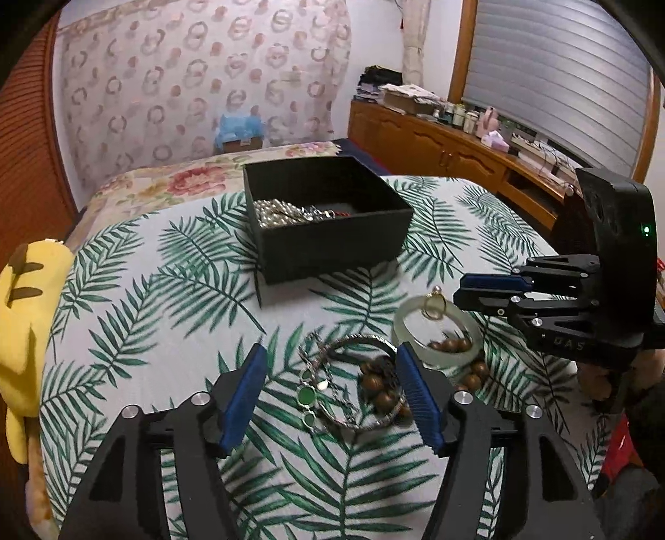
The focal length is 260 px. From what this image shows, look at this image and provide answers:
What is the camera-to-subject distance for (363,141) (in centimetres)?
199.8

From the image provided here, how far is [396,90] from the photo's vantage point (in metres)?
1.446

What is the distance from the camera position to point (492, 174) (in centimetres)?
111.7

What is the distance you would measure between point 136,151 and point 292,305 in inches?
81.81

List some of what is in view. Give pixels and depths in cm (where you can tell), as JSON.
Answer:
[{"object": "silver bead chain", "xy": [274, 215]}, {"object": "black box", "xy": [333, 245], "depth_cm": 19.9}, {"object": "yellow plush toy", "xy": [27, 333]}, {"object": "pale jade bangle", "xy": [434, 354]}, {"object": "wooden cabinet", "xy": [438, 148], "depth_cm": 137.9}, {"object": "silver bangle", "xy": [367, 345]}]

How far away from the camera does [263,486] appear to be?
10.0cm

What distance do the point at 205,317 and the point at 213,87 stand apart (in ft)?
6.600

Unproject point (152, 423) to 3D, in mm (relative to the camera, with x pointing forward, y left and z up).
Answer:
(57, 58, -49)

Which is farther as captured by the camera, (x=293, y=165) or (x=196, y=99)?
(x=196, y=99)

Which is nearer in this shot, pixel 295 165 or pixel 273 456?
pixel 273 456

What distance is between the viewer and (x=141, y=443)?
0.151 ft

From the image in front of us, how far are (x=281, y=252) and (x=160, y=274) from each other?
0.123 meters

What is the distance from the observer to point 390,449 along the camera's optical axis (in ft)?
0.404

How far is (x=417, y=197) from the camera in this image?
35.2cm

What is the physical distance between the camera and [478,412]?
6.2 centimetres

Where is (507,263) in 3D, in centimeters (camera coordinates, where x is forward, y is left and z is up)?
(27.0, -21.9, 1.1)

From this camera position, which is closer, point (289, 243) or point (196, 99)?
point (289, 243)

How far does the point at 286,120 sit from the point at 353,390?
215.6 centimetres
